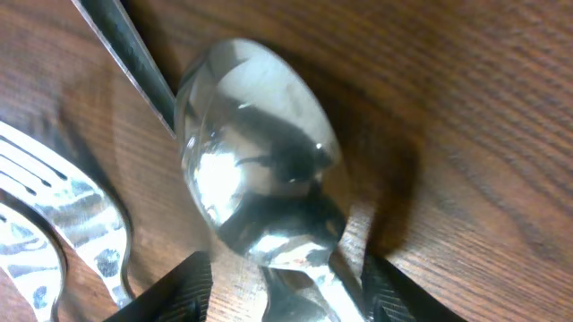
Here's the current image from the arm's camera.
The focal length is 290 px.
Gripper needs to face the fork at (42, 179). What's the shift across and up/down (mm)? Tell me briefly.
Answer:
79 mm to the left and 26 mm up to line up with the fork at (42, 179).
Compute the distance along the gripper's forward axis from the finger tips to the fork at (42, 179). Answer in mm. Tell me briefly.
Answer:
10 mm in the pointing direction.
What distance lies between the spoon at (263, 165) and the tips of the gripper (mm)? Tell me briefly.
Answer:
Looks like 41 mm.
